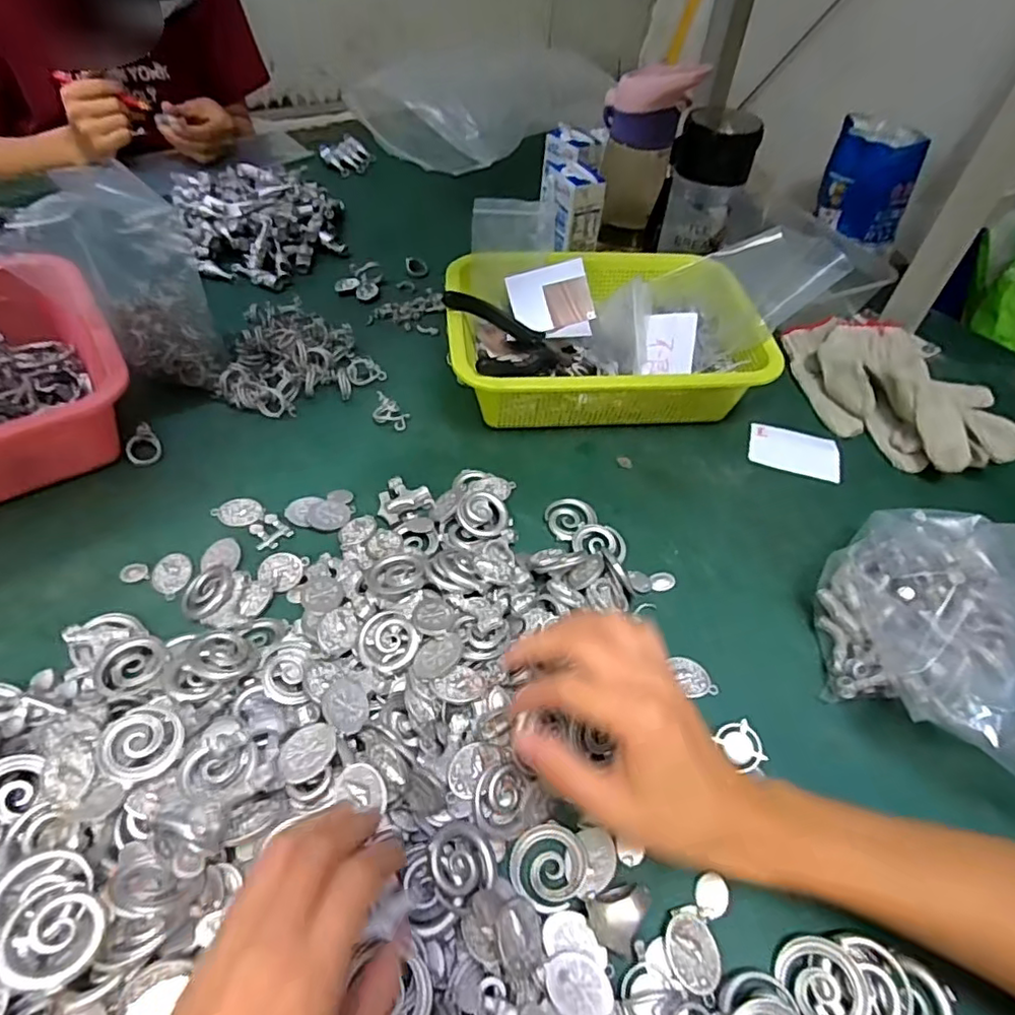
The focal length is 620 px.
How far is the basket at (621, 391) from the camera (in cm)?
56.0
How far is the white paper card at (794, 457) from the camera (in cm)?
53.5
